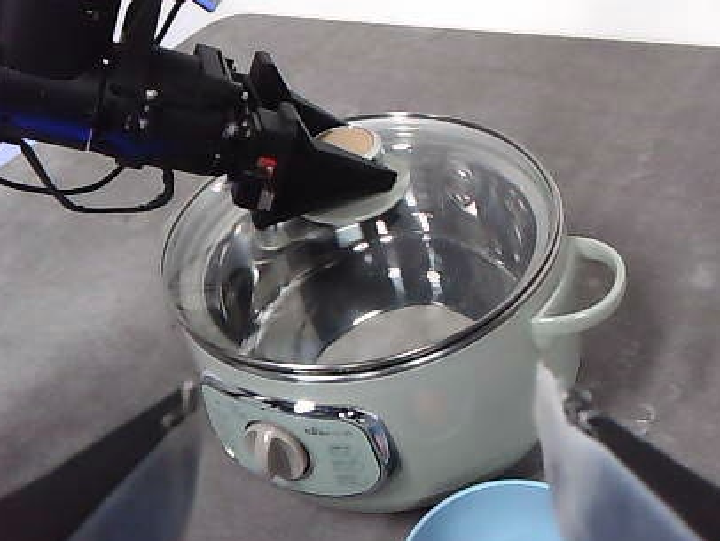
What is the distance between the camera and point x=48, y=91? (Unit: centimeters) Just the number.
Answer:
34.3
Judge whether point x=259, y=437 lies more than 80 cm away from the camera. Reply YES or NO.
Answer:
NO.
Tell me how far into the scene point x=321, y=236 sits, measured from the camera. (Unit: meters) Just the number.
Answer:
0.539
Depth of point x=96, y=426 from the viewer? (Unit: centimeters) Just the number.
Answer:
58.7
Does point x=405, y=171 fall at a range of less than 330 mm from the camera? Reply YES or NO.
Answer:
NO.
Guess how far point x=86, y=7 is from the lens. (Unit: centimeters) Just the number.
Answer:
33.1
